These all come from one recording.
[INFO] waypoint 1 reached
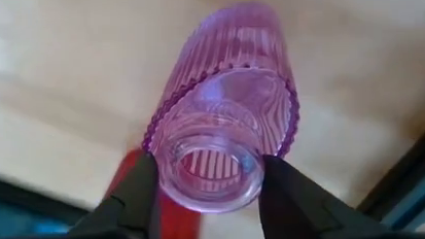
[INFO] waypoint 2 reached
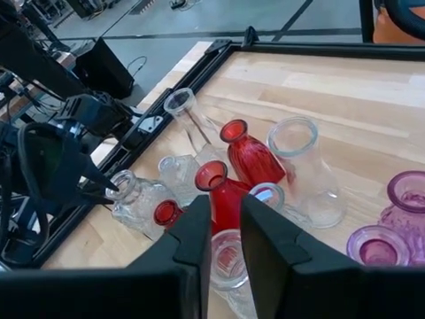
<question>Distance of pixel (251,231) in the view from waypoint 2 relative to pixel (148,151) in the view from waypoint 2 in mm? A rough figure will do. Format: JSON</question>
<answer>{"answer_mm": 636}</answer>
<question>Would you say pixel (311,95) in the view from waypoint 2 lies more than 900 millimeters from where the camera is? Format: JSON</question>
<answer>{"answer": false}</answer>
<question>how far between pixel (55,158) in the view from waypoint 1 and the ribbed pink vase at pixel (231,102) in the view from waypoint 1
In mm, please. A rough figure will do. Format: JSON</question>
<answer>{"answer_mm": 162}</answer>
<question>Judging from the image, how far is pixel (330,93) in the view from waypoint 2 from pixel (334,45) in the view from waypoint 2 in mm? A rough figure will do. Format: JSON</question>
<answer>{"answer_mm": 124}</answer>
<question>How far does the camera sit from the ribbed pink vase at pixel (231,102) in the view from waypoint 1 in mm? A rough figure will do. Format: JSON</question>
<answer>{"answer_mm": 107}</answer>
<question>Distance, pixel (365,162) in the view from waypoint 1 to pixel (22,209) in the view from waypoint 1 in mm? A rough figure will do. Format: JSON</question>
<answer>{"answer_mm": 245}</answer>
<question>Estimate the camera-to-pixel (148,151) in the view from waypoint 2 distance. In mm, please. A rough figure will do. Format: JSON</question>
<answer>{"answer_mm": 700}</answer>
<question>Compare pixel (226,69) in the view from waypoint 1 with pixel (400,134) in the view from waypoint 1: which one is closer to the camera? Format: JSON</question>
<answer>{"answer": "pixel (226,69) in the view from waypoint 1"}</answer>
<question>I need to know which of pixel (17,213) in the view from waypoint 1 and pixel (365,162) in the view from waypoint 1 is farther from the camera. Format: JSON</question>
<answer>{"answer": "pixel (17,213) in the view from waypoint 1"}</answer>
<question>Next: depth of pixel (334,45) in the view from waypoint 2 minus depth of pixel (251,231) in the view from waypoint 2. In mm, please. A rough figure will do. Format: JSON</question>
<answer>{"answer_mm": 498}</answer>
